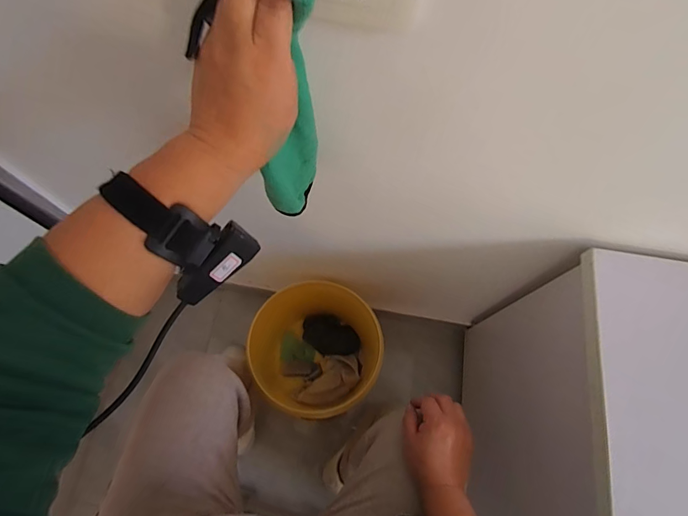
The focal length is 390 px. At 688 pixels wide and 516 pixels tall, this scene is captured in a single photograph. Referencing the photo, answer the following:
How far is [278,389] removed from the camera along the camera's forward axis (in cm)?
92.7

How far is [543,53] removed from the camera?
1.933 feet

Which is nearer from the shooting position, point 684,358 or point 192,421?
point 192,421

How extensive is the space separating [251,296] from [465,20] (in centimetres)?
74.8

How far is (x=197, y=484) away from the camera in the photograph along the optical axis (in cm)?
47.8

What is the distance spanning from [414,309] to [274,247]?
1.240 ft

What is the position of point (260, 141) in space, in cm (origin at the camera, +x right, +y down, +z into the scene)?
(-5.8, -8.1, 26.9)

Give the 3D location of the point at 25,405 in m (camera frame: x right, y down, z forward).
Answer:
(-0.186, 0.086, 0.227)

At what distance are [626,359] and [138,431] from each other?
0.830 m

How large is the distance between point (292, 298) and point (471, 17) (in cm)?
57.1

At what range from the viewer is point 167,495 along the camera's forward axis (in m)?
0.461

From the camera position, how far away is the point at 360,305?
78.8 cm

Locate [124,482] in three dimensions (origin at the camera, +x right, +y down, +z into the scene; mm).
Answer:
(-264, 270, 467)

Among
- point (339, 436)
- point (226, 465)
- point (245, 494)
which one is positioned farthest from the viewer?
point (339, 436)

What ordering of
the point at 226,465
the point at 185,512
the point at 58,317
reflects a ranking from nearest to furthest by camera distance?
1. the point at 58,317
2. the point at 185,512
3. the point at 226,465

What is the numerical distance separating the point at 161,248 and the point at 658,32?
641 millimetres

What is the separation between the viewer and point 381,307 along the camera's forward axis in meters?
1.009

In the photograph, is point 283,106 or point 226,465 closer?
point 283,106

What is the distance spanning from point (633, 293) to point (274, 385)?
0.778 metres

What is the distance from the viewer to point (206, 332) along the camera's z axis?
0.956 metres

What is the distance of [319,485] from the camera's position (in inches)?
33.95

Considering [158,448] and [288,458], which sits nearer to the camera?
[158,448]

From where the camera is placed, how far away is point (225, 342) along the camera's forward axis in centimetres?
98.1
